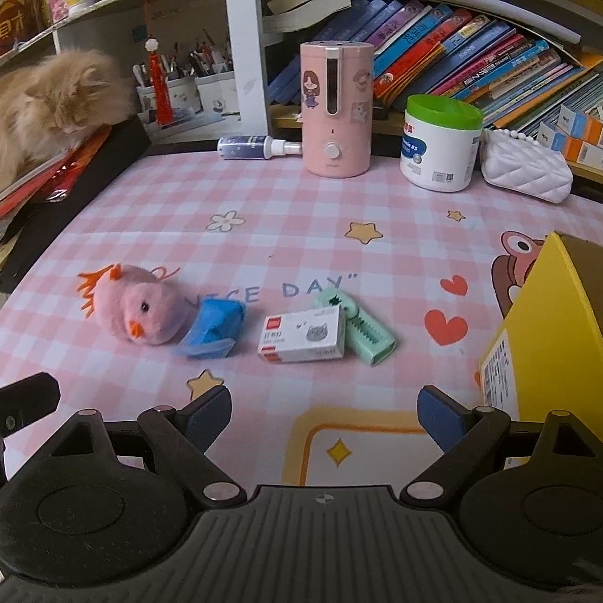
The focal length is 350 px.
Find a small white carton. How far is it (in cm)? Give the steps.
Pixel: (305, 336)
Edge pixels: (260, 338), (344, 331)
Span in pixels = √((344 - 260)² + (338 - 331)²) = 84 px
Actual span ≈ 5.7 cm
Distance = focal length × actual span / span in pixels = 350 × 5.7 / 84 = 23.8 cm
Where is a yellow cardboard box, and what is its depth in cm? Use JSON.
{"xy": [596, 333], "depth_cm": 9.9}
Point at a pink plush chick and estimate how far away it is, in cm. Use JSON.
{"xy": [135, 304], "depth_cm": 21.8}
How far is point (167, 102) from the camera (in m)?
0.421
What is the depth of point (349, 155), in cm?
37.9
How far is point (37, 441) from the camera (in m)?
0.183
